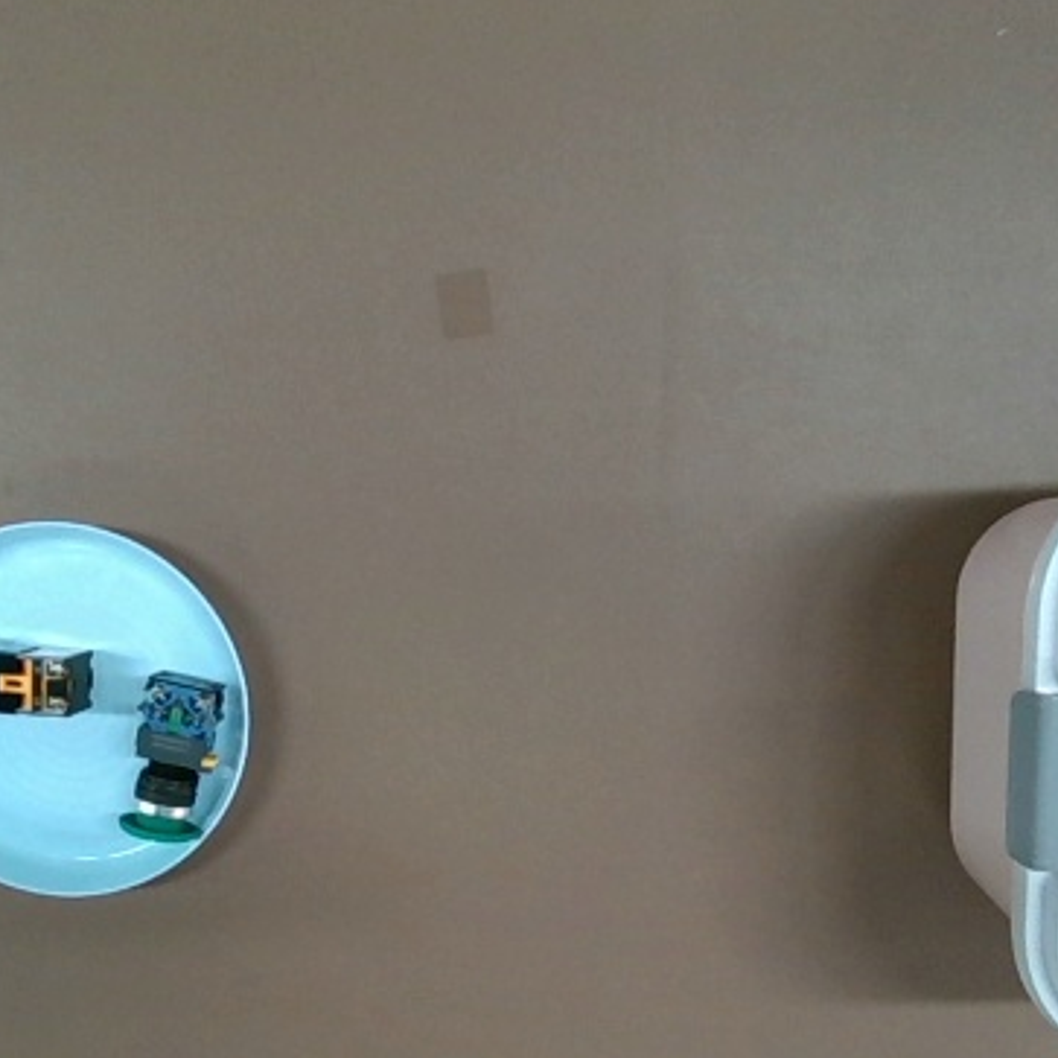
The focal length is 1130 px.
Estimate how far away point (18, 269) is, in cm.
52.8
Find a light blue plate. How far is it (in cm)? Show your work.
Position in the image: (21, 797)
Endpoints: (61, 523), (61, 896)
Span in pixels = 896 - 523 = 373 px
Physical span ≈ 18.3 cm
Depth = focal length × physical span / span in pixels = 1130 × 18.3 / 373 = 55.4 cm
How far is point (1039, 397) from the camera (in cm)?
52.3
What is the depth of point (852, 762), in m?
0.554
